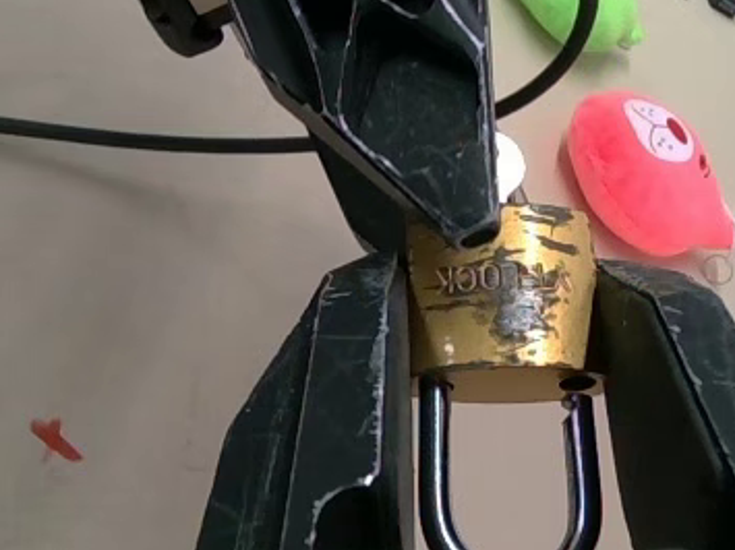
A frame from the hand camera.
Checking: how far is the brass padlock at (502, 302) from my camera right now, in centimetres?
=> ~9.4 cm
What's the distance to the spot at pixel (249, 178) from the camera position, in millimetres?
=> ~314 mm
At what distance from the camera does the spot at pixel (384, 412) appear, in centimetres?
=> ~7.0 cm
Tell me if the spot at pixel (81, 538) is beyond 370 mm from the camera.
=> No
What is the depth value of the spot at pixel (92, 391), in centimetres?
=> ~24.3 cm
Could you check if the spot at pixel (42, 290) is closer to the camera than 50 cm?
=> Yes
